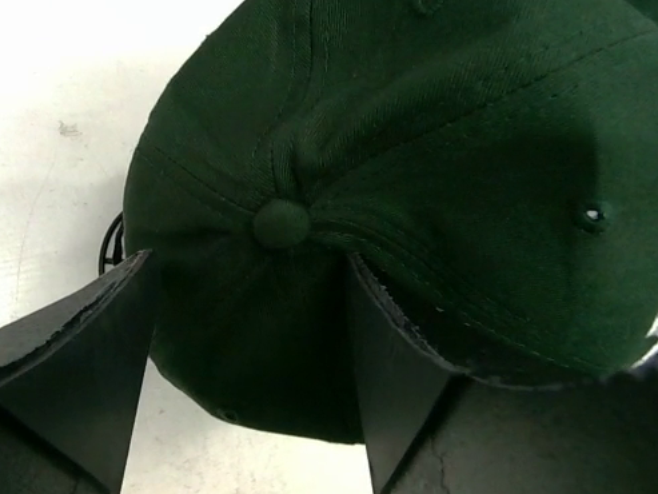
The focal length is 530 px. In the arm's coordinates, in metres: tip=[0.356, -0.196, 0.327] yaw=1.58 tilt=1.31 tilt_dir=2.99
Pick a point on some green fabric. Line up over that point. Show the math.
Green fabric: at (458, 100)
Where the gripper would land: (253, 261)
Offset right in the image: about 0.020 m
Offset up in the image: about 0.027 m
Image right, in the arm's axes = (cos(yaw), sin(yaw)) = (cos(1.58), sin(1.58)) = (-0.009, 1.000)
Image up, in the arm's axes = (-sin(yaw), cos(yaw)) = (-1.000, -0.009)
Move = offset right * image right + offset up * image up = 0.020 * (-0.009, 1.000) + 0.027 * (-1.000, -0.009) = (-0.027, 0.020) m
Target = tip + move = (0.356, -0.196) + (-0.027, 0.020) = (0.329, -0.176) m
Distance to move = sqrt((-0.027)^2 + 0.020^2) = 0.034 m
Lined up already (within 0.02 m)? 0.034 >= 0.02, so no
